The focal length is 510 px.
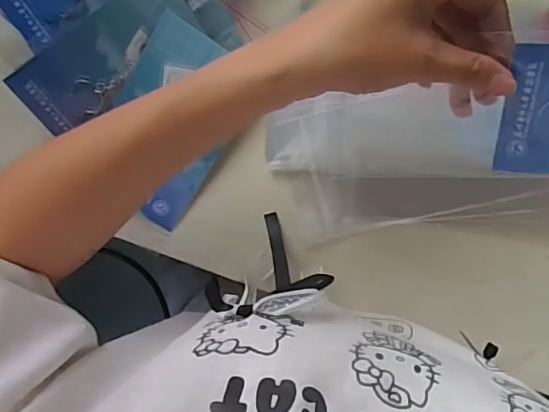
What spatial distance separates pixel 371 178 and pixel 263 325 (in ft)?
0.519

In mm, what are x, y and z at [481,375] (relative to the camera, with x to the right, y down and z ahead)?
(109, 89, 260)

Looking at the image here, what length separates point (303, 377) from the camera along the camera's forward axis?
0.732 ft

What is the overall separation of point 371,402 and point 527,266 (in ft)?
0.638

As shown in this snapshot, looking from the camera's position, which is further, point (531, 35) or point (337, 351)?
point (531, 35)

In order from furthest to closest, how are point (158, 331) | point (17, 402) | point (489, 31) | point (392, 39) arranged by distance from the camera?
point (158, 331) > point (489, 31) > point (392, 39) > point (17, 402)

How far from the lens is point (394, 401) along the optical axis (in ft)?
0.760

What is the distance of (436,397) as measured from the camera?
0.236m

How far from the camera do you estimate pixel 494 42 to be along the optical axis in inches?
10.60

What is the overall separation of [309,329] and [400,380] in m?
0.051

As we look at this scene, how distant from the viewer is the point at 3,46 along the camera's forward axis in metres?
0.381

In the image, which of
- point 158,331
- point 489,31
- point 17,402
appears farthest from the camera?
point 158,331

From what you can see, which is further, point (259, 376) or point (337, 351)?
point (337, 351)

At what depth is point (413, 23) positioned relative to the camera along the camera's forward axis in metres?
0.247

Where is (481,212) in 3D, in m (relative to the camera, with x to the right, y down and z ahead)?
(0.148, 0.006, 0.362)

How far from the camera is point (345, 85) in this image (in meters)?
0.251

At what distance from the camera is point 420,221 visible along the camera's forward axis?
370 mm

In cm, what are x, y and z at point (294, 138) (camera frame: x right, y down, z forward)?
(1.5, -4.6, 36.1)

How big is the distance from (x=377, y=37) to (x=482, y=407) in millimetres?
180

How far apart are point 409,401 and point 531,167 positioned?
0.531 ft

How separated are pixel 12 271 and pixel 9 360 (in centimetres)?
5.8

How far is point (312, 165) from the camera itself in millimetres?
366

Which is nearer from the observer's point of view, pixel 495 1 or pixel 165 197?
pixel 495 1
